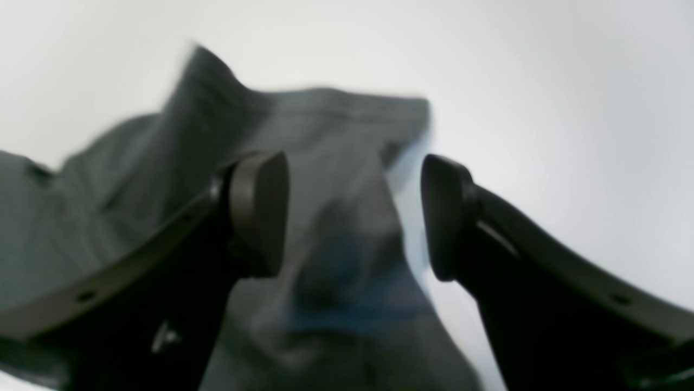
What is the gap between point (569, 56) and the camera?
0.180 meters

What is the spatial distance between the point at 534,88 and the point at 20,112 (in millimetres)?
306

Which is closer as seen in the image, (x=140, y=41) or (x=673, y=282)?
(x=673, y=282)

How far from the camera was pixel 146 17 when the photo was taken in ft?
0.645

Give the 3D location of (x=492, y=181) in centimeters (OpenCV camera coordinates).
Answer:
(7.4, -0.7, 15.5)

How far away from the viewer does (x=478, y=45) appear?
0.184m

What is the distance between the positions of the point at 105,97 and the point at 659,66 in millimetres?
335

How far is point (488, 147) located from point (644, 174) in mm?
81

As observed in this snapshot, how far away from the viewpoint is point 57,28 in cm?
19.5

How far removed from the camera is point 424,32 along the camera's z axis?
0.616 ft

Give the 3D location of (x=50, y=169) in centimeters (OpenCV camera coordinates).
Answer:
(-15.4, -1.3, 15.0)

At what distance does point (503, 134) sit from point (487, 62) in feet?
0.164

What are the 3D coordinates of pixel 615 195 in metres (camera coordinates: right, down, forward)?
(0.136, 0.000, 0.151)

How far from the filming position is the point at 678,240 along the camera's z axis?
0.143 meters

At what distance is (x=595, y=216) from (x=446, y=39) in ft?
0.429

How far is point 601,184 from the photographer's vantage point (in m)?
0.153

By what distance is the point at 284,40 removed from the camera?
18.8cm

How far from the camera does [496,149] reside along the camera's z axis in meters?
0.161

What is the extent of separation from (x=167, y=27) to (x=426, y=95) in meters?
0.173

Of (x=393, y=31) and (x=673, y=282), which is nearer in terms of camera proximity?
(x=673, y=282)
